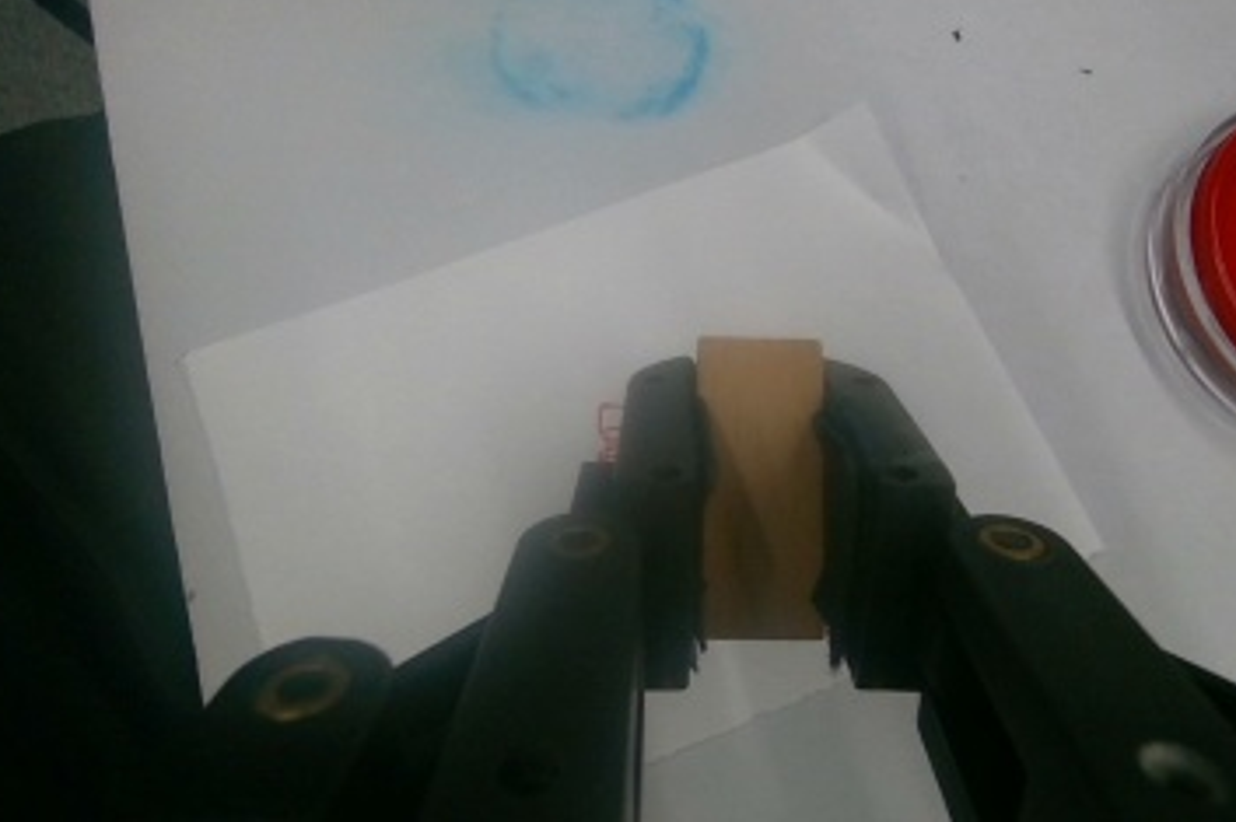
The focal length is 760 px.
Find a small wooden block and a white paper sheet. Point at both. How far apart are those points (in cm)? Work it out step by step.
Small wooden block: at (758, 491), depth: about 9.4 cm
White paper sheet: at (421, 438), depth: about 14.5 cm
Gap in the image plane: about 5.9 cm
Depth gap = 14.5 - 9.4 = 5.1 cm
Total distance = sqrt(gap in the image plane^2 + depth gap^2) = sqrt(5.9^2 + 5.1^2) = 7.8 cm
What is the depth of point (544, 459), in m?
0.144
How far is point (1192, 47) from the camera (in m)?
0.179
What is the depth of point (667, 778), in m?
0.130
